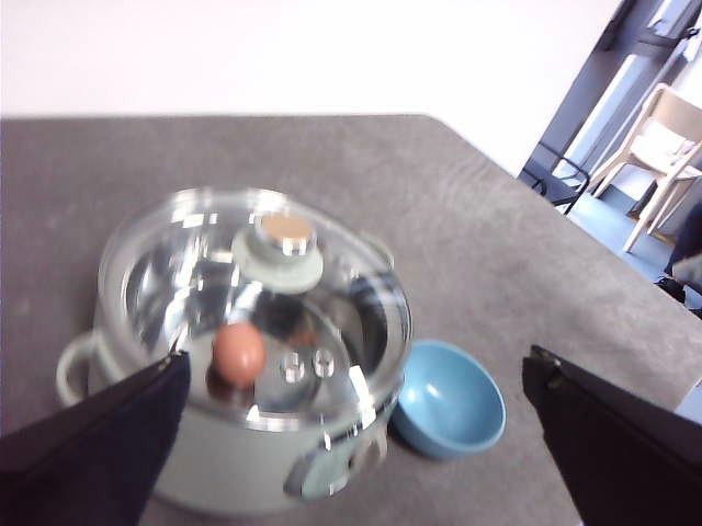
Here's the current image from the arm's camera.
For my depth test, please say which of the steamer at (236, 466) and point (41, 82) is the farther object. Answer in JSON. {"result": "point (41, 82)"}
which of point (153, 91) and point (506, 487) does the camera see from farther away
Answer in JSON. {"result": "point (153, 91)"}
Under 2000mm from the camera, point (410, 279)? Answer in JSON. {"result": true}
